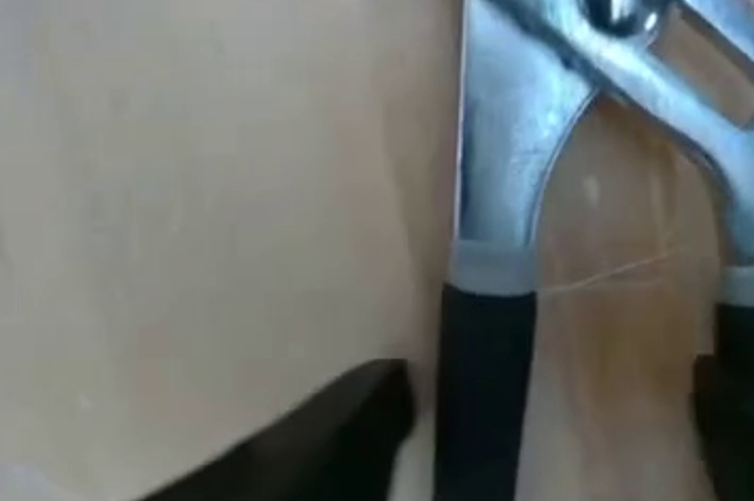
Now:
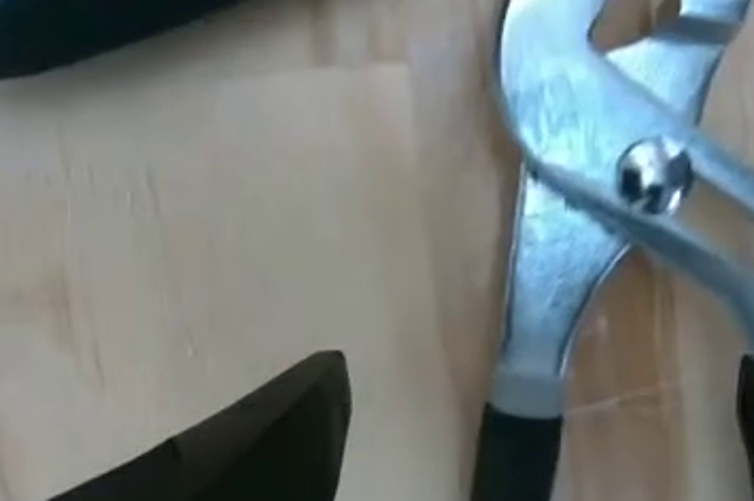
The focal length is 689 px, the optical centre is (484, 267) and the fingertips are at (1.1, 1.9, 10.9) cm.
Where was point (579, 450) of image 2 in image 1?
[566, 331]
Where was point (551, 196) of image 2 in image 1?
[503, 26]
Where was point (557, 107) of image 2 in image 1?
out of view
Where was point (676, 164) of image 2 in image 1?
out of view
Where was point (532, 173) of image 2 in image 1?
out of view
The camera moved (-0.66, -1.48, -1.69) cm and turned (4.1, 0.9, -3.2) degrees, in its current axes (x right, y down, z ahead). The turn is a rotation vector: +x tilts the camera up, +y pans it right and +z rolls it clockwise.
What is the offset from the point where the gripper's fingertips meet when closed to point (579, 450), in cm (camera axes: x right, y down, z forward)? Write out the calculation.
In image 1: (566, 331)
Lens distortion: small
Without the rotation = (566, 331) rotated by (-4.1, -0.9, 3.2) degrees = (551, 385)
Shift in y = 385 − 450 = -65 px
Pixels from centre = 385 − 267 = 118 px
Depth = (focal length × move down − pixels from centre × move ahead) ÷ shift = (689 × (-1.48) − 118 × (-1.69)) ÷ (-65) = (-1019.72 − (-199.42)) ÷ (-65) = -820.3 ÷ (-65) = 12.6 cm
Right of the camera = (x − centre x) × depth ÷ focal length = (579 − 484) × 12.6 ÷ 689 = 1.7 cm
Down from the camera = (y − centre y) × depth ÷ focal length = (450 − 267) × 12.6 ÷ 689 = 3.3 cm
From the fingertips = (right, down, depth) − fingertips = (1.7, 3.3, 12.6) − (1.1, 1.9, 10.9) = (0.6, 1.4, 1.7) cm
Would the fingertips close on that exact spot? no
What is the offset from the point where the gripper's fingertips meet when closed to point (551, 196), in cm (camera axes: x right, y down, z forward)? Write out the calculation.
In image 1: (503, 26)
Lens distortion: small
Without the rotation = (503, 26) rotated by (-4.1, -0.9, 3.2) degrees = (504, 81)
Shift in y = 81 − 196 = -115 px
Pixels from centre = 81 − 267 = -186 px
Depth = (focal length × move down − pixels from centre × move ahead) ÷ shift = (689 × (-1.48) − (-186) × (-1.69)) ÷ (-115) = (-1019.72 − 314.34) ÷ (-115) = -1334.06 ÷ (-115) = 11.6 cm
Right of the camera = (x − centre x) × depth ÷ focal length = (551 − 484) × 11.6 ÷ 689 = 1.1 cm
Down from the camera = (y − centre y) × depth ÷ focal length = (196 − 267) × 11.6 ÷ 689 = -1.2 cm
From the fingertips = (right, down, depth) − fingertips = (1.1, -1.2, 11.6) − (1.1, 1.9, 10.9) = (0.0, -3.1, 0.7) cm
Would the fingertips close on that exact spot? no
